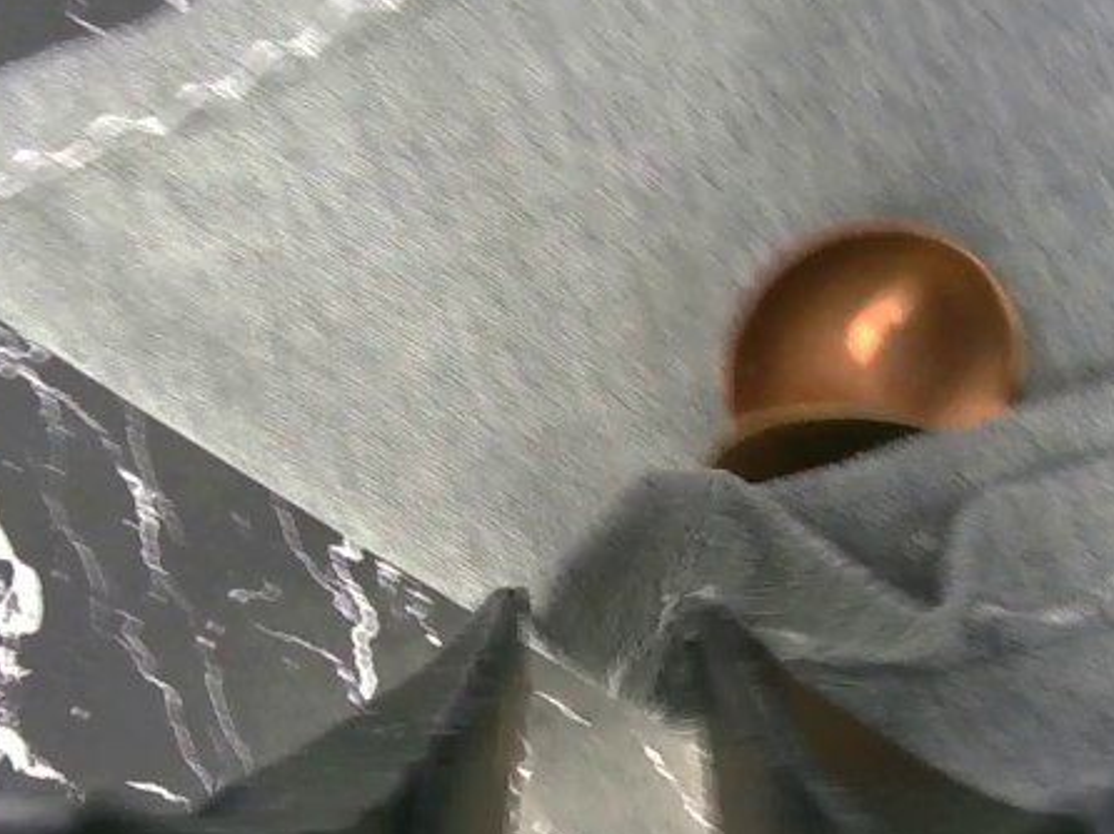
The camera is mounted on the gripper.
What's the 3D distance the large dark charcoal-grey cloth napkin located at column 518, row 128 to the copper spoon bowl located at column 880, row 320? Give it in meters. 0.087 meters
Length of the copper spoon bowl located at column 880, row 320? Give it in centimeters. 4.5 centimeters
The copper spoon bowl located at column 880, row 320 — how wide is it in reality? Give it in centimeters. 3.1 centimeters
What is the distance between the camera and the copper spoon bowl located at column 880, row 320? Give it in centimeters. 15.9 centimeters
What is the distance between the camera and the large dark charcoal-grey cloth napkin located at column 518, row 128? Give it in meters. 0.198 meters
